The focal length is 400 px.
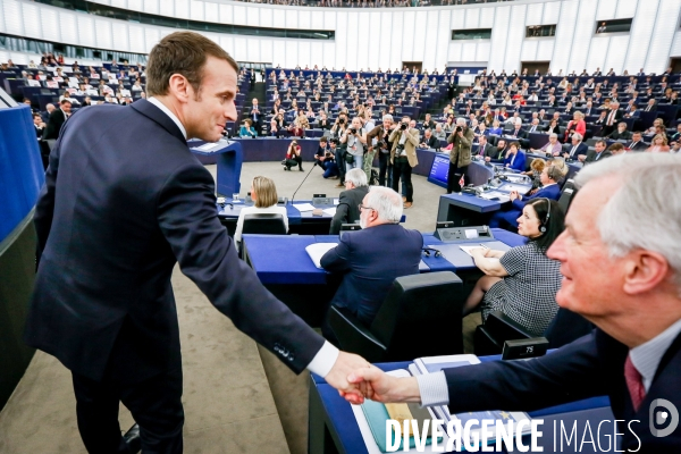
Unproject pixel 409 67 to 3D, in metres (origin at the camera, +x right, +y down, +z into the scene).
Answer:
(3.90, -9.06, 22.70)

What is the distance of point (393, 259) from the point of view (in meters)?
2.22

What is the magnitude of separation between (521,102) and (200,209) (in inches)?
561

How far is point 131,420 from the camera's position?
2.08 metres

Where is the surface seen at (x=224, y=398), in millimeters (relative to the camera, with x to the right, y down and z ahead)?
(-658, 973, 2262)

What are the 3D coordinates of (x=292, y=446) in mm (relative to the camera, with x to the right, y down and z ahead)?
(-241, 1097, 1996)

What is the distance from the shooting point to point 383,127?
7027 mm

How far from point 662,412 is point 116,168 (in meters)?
1.26

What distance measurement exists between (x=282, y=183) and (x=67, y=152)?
716cm

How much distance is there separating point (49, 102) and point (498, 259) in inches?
452

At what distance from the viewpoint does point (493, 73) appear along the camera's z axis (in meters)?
18.0

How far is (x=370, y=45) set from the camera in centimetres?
2242

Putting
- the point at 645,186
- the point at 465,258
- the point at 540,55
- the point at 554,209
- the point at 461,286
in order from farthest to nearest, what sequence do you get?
the point at 540,55 > the point at 465,258 > the point at 554,209 > the point at 461,286 > the point at 645,186

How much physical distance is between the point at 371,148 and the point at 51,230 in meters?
6.26

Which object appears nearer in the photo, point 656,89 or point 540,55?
point 656,89

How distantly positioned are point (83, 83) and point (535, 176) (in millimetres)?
12681

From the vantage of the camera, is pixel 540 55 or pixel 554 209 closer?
pixel 554 209

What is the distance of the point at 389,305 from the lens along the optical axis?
5.96 ft

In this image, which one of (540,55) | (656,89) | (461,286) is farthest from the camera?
(540,55)

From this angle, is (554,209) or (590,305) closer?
(590,305)

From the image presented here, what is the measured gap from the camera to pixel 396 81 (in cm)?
1869

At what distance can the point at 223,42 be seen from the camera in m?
21.3

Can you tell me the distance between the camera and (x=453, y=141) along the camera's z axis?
22.2 ft
